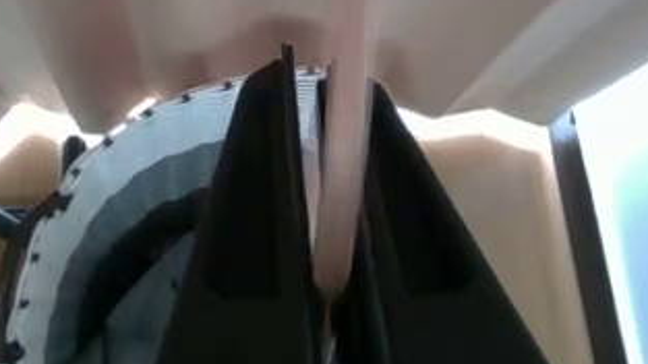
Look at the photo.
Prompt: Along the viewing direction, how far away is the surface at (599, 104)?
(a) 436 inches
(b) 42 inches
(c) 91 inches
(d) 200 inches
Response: (b)

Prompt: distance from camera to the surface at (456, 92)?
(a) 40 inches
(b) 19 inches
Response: (a)

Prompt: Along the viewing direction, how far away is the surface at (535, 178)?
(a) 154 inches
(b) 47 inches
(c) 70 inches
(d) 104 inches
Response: (b)

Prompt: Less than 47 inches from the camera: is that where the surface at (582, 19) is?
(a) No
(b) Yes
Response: (b)

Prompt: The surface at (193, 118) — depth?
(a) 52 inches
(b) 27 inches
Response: (b)

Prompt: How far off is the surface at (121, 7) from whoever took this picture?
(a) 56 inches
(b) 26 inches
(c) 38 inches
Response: (b)

